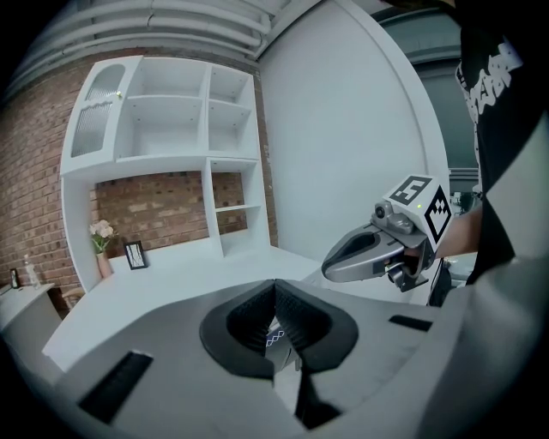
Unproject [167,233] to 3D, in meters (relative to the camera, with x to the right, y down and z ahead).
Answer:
(-0.657, 0.100, 0.677)

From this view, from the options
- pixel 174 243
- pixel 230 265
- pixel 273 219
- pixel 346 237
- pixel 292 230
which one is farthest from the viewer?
pixel 273 219

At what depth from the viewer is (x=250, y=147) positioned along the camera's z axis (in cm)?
73.3

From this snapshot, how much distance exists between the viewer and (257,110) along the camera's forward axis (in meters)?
1.008

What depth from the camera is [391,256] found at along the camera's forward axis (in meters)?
0.110

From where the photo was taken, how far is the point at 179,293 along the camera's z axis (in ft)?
1.164

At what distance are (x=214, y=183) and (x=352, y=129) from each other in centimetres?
90.6

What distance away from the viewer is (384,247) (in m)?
0.122

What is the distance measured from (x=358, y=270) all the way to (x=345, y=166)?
0.671 metres

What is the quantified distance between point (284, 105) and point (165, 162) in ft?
3.158

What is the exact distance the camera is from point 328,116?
621 mm

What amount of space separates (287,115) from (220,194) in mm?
801

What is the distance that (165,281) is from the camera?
0.417 metres

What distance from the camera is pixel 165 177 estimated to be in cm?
65.3

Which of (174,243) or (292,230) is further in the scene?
(292,230)

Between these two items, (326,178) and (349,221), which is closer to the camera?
(349,221)

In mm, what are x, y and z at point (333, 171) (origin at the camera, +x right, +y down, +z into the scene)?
(348, -270, 684)
